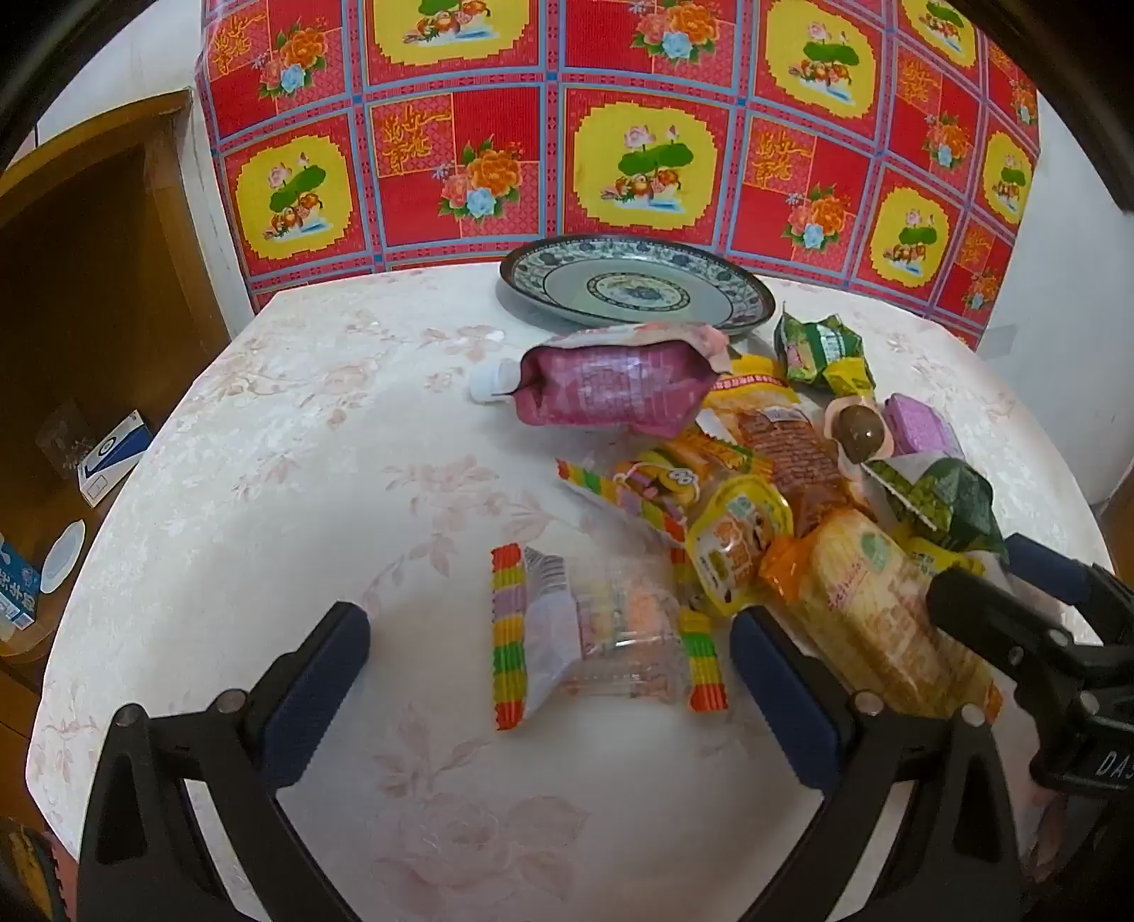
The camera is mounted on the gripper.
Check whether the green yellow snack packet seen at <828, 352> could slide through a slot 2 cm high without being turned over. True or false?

false

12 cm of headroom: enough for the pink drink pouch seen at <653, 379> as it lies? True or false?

true

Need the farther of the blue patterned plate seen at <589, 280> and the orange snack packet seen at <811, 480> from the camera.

the blue patterned plate

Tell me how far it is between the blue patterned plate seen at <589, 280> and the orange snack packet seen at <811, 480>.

20 cm

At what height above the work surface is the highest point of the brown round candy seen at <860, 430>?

2 cm

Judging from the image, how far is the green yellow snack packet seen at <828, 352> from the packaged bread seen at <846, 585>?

13 cm

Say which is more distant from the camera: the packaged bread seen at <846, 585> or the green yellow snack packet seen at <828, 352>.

the green yellow snack packet

